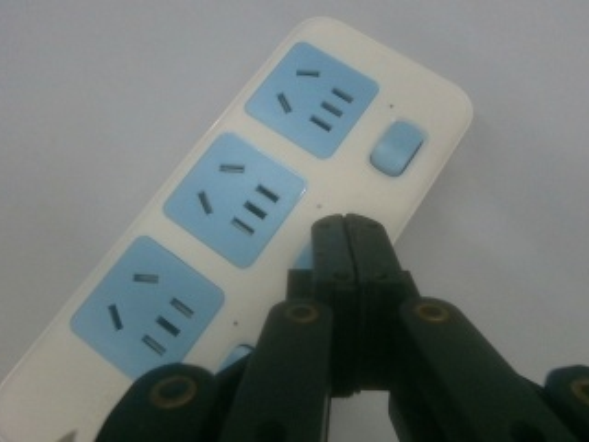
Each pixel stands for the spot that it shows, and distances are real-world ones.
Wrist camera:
Report the point-to-point distance between the spot at pixel <39, 302> and the spot at pixel <554, 76>.
Answer: 22.7 cm
Work out how far the spot at pixel <153, 221> is from the spot at pixel <299, 43>.
Answer: 7.7 cm
Judge whether the spot at pixel <162, 45> lies more than 10 cm away from the camera. Return a boolean.
Answer: true
